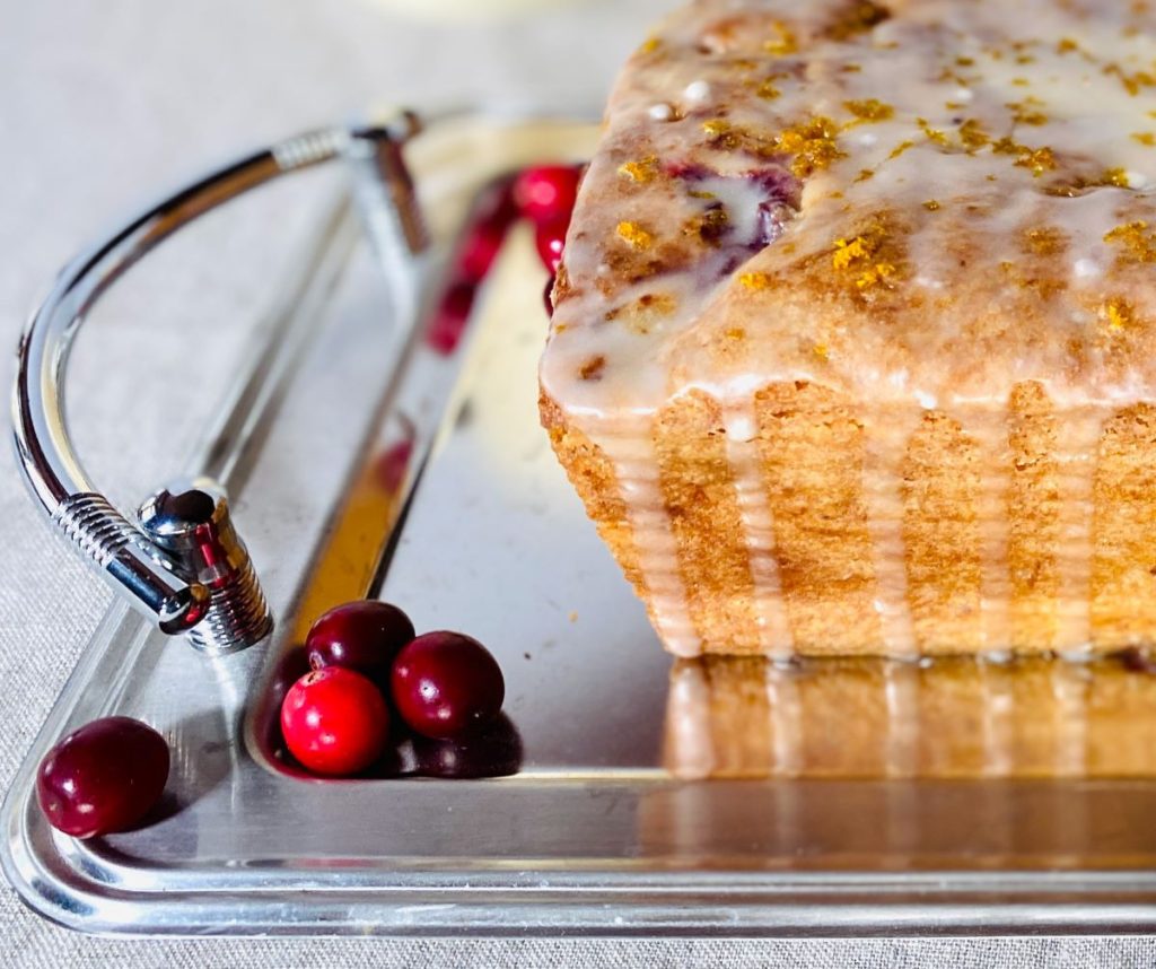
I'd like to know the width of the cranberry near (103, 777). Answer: roughly 1.5 cm
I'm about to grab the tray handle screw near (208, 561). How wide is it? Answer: roughly 1.0 cm
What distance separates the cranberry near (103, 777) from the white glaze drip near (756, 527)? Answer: roughly 9.7 cm
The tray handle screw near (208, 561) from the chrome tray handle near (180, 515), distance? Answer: roughly 0.9 cm
